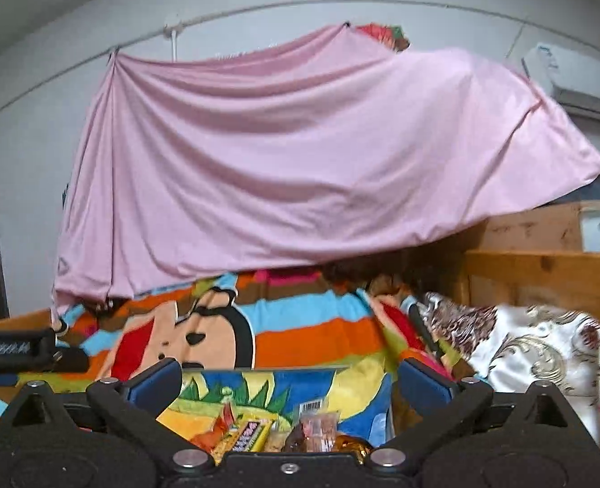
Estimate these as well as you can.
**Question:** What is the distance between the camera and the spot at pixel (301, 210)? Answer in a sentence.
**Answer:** The estimated depth of the spot at pixel (301, 210) from the camera is 77.1 centimeters.

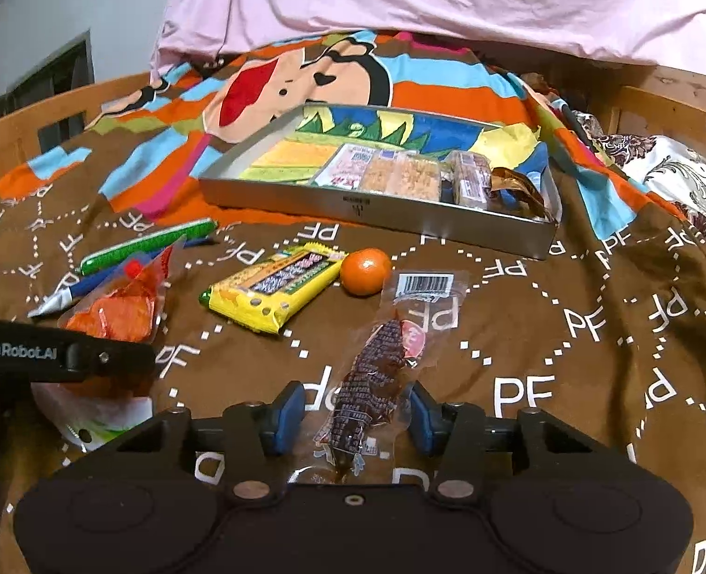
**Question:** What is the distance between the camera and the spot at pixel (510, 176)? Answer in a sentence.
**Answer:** The estimated depth of the spot at pixel (510, 176) from the camera is 28.5 centimeters.

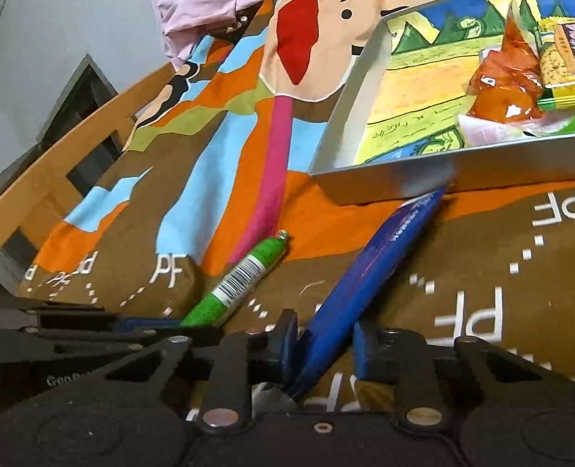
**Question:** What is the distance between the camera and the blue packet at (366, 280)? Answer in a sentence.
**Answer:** The estimated depth of the blue packet at (366, 280) from the camera is 14.5 centimeters.

